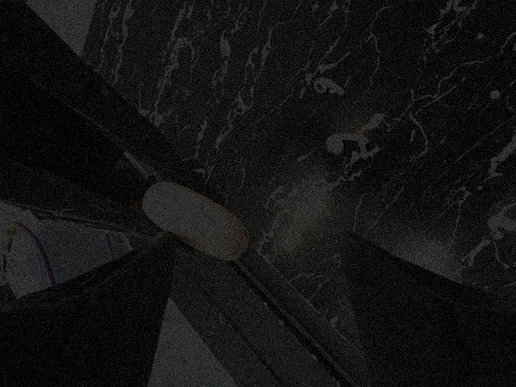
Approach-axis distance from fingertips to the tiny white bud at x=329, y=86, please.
8.1 in

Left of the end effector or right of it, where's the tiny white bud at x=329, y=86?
Right

